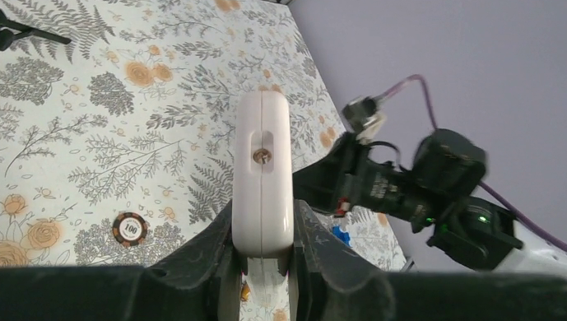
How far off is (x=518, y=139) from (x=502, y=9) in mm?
252

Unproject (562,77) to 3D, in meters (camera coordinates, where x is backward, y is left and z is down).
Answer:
(-0.647, -0.505, -0.150)

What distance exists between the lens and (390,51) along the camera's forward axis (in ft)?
2.655

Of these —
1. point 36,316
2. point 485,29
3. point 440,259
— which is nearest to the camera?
point 36,316

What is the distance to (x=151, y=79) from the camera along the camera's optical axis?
0.507 meters

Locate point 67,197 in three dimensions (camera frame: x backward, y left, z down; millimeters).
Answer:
(-370, 231, 39)

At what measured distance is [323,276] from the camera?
7.6cm

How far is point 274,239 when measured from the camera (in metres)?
0.099

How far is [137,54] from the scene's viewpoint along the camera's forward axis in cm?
50.6

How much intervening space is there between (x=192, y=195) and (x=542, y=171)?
2.181 feet

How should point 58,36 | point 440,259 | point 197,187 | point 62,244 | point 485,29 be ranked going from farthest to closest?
point 440,259 > point 485,29 > point 197,187 > point 58,36 > point 62,244

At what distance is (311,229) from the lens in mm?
113

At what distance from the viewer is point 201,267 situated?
0.080 metres

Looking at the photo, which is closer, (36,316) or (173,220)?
(36,316)

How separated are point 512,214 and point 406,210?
5.06 inches

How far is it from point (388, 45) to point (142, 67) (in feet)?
1.808

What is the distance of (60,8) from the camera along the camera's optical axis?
444 millimetres

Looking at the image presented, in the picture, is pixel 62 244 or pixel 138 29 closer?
pixel 62 244

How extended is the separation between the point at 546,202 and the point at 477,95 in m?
0.247

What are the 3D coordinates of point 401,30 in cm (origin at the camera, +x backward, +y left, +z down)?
(-78.8, -26.0, -28.7)

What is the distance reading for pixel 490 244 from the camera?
0.392 m

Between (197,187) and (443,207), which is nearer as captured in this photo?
(443,207)

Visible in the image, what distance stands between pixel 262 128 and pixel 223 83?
53.4 cm
